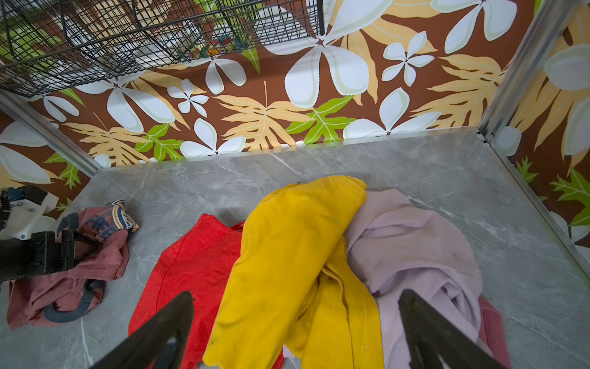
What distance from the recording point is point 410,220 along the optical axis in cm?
27.6

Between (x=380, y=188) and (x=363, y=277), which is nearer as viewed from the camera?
(x=363, y=277)

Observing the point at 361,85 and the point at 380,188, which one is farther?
the point at 361,85

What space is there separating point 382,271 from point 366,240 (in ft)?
0.166

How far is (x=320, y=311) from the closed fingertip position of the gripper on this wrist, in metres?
0.163

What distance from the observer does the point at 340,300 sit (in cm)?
21.8

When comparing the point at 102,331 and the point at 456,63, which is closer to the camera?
the point at 102,331

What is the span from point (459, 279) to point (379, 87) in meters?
0.391

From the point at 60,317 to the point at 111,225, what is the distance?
16.7 cm

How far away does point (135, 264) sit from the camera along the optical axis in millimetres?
444

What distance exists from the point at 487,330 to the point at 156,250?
57.6 centimetres

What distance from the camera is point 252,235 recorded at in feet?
0.915

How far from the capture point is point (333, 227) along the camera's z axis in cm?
26.8

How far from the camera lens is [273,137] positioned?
58.8 cm

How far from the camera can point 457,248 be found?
9.62 inches

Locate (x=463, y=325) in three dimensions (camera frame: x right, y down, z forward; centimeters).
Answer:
(16.1, 12.6, 19.7)

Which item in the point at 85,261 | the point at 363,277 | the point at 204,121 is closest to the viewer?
the point at 363,277

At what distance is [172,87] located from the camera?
503 millimetres

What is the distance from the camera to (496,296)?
288mm

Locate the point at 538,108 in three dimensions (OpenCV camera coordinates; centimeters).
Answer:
(46.4, -13.5, 39.3)

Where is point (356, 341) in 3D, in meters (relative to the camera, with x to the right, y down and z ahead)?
(0.064, 0.151, 0.212)

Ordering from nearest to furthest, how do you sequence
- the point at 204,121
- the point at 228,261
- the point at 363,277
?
1. the point at 363,277
2. the point at 228,261
3. the point at 204,121

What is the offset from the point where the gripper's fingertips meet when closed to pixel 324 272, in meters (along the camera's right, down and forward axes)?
(0.035, 0.046, 0.146)

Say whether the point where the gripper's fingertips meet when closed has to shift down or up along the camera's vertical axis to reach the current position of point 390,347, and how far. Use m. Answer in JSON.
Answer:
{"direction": "down", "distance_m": 0.100}

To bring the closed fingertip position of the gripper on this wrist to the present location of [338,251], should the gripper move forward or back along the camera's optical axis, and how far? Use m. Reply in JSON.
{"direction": "forward", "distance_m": 0.164}

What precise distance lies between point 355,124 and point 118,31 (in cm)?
54.4

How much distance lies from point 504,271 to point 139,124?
0.852 metres
